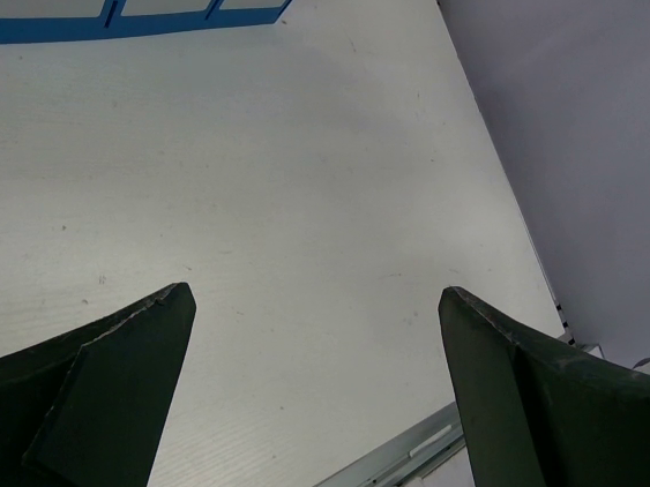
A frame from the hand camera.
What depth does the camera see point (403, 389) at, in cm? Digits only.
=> 47
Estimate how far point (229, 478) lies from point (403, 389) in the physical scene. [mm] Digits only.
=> 204
